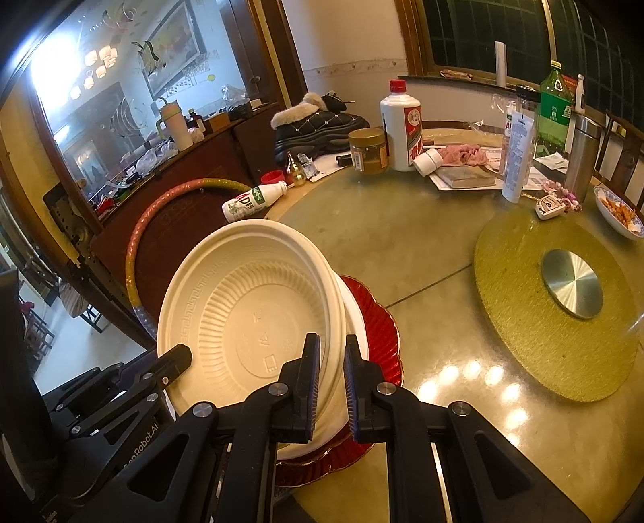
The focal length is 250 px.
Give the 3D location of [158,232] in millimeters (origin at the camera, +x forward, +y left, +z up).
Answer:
(878, 736, 194)

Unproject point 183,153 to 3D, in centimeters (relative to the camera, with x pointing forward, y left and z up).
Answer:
(89.5, 67.1, 57.4)

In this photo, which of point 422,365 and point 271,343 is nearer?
point 271,343

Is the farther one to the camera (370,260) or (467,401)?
(370,260)

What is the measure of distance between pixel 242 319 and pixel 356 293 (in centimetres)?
10.1

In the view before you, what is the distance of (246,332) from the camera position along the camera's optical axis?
0.179 metres

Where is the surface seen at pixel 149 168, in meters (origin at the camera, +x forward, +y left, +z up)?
(0.806, 0.791, 0.481)

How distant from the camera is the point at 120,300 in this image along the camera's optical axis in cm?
82.3

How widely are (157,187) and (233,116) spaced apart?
0.566 metres

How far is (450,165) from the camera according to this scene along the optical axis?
0.408 metres

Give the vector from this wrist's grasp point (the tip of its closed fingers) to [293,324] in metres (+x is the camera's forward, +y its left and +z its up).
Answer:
(0.041, 0.026, 0.004)

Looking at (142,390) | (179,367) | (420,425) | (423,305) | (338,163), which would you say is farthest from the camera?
(338,163)

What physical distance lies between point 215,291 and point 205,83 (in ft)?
4.630

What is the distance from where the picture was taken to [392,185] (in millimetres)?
449

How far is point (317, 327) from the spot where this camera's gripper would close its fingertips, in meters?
0.032

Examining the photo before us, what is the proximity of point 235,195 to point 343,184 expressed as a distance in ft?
2.784

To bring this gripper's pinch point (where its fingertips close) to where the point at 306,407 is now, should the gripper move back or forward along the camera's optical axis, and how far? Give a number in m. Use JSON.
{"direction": "back", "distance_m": 0.053}

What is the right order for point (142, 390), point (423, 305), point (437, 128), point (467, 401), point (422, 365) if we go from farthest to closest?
point (437, 128) → point (423, 305) → point (422, 365) → point (467, 401) → point (142, 390)

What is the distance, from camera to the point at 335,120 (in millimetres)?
543

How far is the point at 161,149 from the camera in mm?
849

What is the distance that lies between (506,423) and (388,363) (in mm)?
157

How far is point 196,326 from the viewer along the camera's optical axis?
0.568ft

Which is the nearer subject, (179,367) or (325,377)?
(325,377)

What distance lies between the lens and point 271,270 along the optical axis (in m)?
0.177

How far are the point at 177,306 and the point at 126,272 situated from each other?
915mm

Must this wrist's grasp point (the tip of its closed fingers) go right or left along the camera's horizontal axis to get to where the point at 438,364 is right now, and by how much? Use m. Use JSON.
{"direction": "right", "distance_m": 0.114}

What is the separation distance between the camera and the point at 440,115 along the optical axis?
1213mm
